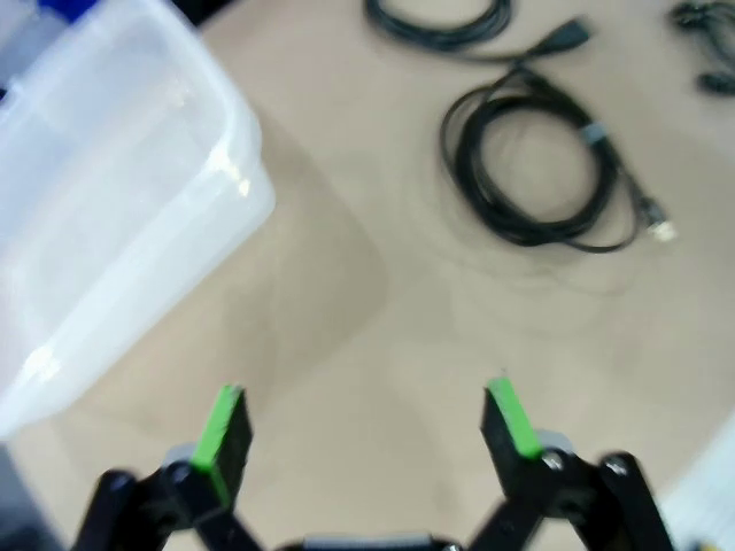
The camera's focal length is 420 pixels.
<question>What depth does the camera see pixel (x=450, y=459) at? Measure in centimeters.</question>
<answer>Approximately 27.0 cm.</answer>
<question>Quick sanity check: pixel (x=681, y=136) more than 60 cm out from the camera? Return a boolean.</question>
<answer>false</answer>
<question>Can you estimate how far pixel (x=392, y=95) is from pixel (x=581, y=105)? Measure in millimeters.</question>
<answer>Around 152 mm, point to point.</answer>
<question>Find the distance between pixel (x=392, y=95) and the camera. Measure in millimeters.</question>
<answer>About 303 mm from the camera.</answer>
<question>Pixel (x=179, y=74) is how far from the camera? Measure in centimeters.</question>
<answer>Roughly 30.0 cm from the viewpoint.</answer>
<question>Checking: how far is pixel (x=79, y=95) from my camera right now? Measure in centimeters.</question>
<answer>It's 26.3 cm away.</answer>
